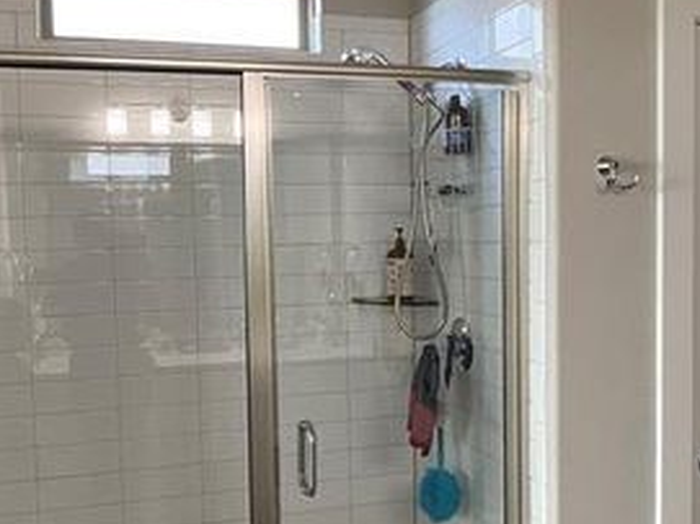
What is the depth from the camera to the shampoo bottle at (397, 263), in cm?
291.6
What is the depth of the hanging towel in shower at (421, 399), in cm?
278.9
